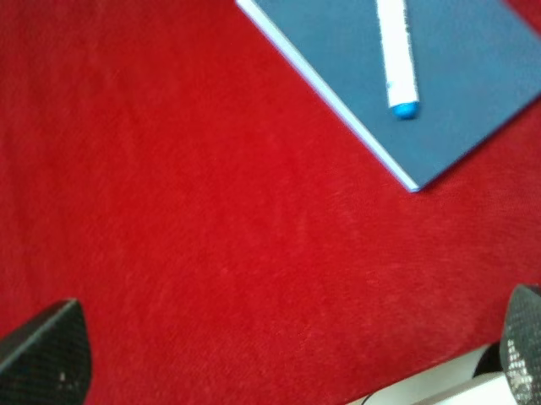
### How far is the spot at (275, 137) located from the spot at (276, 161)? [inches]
0.7

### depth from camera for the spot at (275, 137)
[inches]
15.4

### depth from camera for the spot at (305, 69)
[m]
0.389

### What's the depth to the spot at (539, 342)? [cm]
10.3

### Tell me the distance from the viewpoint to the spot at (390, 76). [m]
0.374

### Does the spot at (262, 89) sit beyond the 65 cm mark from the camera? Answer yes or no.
no

